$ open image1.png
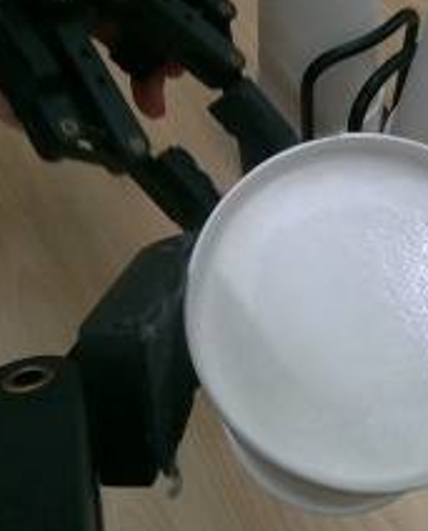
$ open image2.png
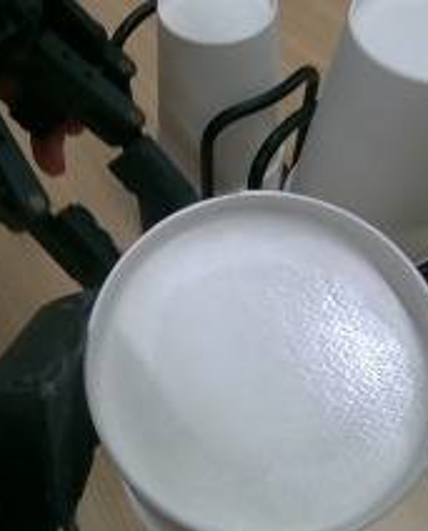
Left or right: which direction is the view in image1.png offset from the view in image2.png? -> left
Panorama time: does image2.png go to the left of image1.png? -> no
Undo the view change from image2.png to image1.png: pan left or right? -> right
